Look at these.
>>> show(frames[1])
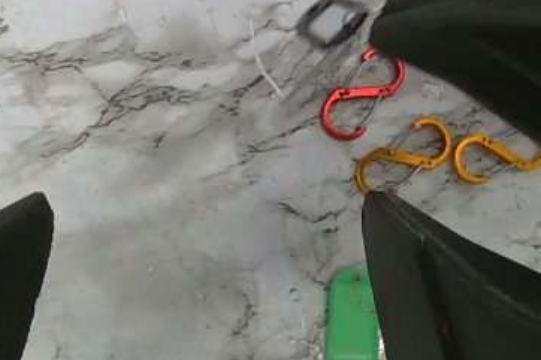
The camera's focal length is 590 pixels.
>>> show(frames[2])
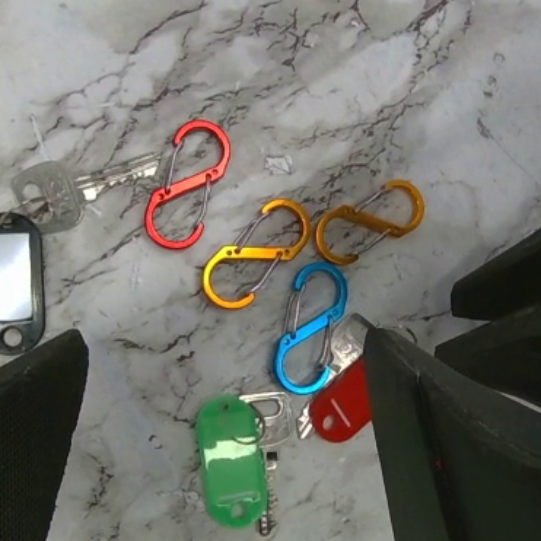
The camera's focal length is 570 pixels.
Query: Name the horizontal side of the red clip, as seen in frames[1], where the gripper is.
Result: left
